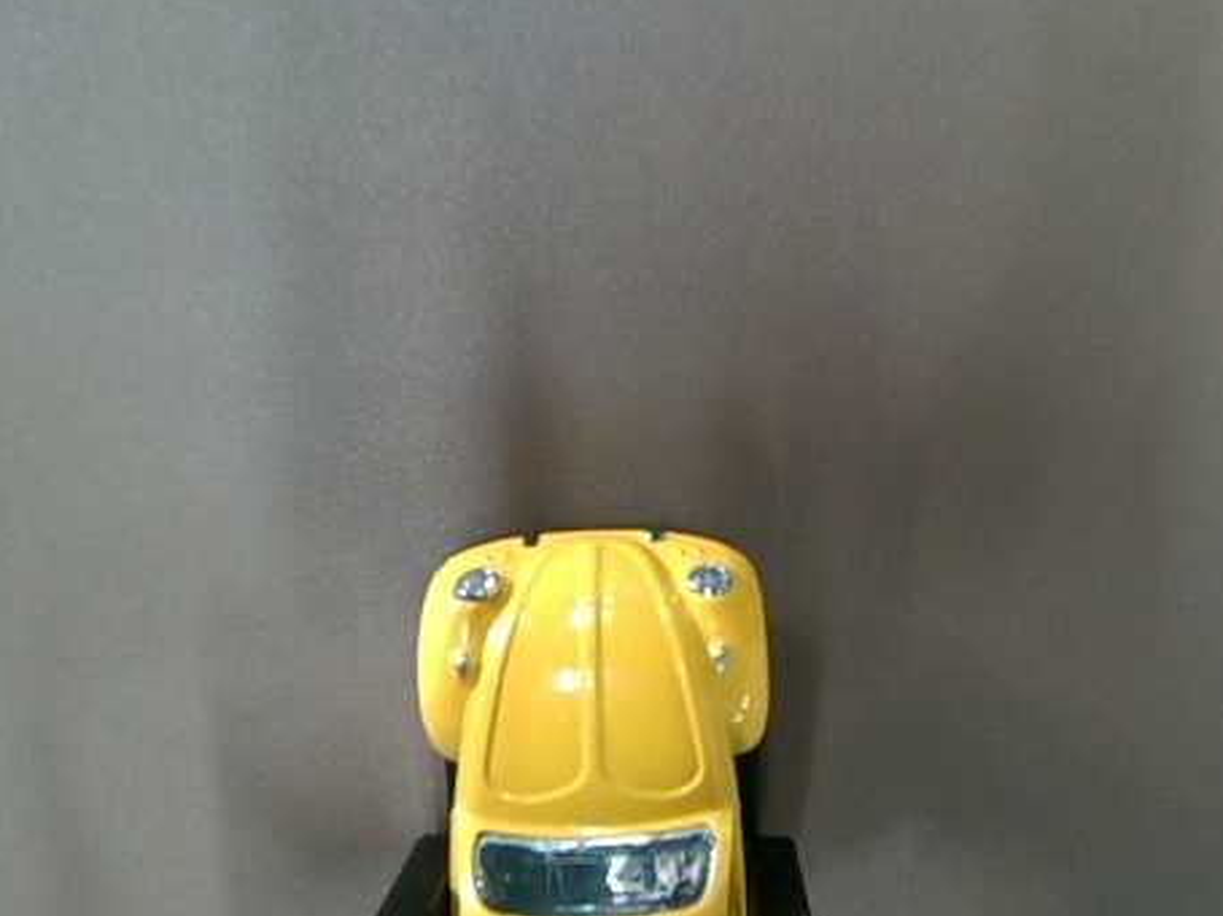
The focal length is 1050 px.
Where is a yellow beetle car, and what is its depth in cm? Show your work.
Position in the image: (591, 658)
Opposite edges: (451, 831), (742, 831)
Apparent size = 742 - 451 = 291 px
Real size ~ 3.6 cm
Distance from the camera = focal length * real size / apparent size = 1050 * 3.6 / 291 = 13.0 cm
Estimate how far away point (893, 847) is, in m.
0.16
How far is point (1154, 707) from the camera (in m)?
0.16
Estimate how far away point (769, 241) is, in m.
0.15
